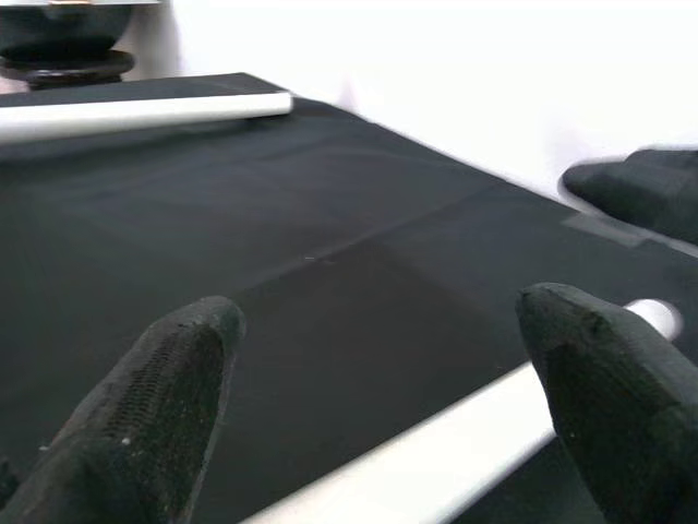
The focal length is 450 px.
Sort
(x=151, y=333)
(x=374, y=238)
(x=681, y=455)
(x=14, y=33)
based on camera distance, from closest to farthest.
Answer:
(x=681, y=455) → (x=151, y=333) → (x=374, y=238) → (x=14, y=33)

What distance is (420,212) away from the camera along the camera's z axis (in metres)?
0.467

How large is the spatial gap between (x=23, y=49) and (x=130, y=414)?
47.24 inches

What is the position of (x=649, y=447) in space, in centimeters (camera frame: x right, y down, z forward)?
(4.2, 2.6, 6.1)

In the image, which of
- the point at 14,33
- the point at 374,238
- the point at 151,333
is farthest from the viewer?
the point at 14,33

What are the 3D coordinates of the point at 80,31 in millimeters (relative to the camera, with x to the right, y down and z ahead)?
(-577, -490, 930)

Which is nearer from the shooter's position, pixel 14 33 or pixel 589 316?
pixel 589 316

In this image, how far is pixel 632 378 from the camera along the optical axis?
0.065m

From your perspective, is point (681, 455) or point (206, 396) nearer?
point (681, 455)

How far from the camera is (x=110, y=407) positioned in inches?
2.42

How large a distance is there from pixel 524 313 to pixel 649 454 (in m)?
0.038

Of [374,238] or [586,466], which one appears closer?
[586,466]

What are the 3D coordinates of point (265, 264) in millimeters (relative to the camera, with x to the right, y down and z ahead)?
(-70, 2, 360)

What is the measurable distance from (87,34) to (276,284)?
0.942 m

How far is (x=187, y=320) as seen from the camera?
8.0cm

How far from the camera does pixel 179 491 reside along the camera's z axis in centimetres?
6.7

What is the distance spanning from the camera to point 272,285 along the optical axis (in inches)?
13.19

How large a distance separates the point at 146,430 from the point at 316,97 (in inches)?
32.14

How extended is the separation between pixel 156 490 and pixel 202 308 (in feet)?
0.113

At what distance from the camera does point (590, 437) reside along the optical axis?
74 mm

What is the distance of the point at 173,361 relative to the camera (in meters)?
0.070

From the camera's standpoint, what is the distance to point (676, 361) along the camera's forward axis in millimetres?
64

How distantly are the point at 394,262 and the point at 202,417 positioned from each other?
311 millimetres
